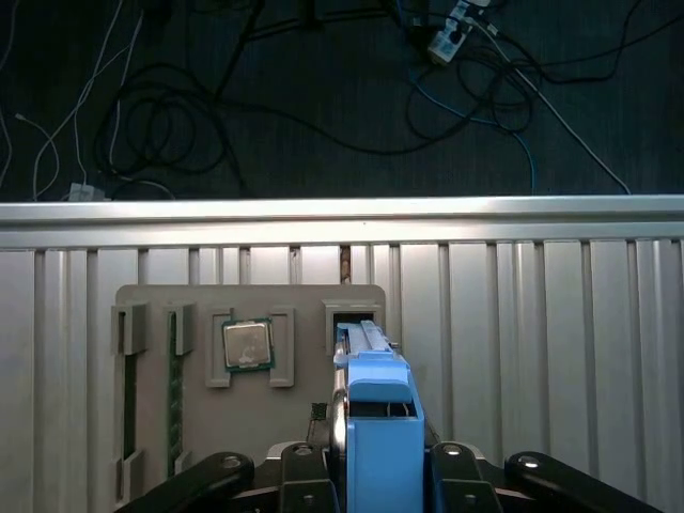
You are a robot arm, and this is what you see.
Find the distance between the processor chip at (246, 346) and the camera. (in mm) 312 mm
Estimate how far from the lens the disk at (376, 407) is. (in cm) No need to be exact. 12 cm
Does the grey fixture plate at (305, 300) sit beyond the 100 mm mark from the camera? yes
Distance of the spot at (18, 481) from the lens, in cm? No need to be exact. 32 cm
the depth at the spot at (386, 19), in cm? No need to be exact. 122 cm
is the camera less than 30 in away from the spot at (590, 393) yes
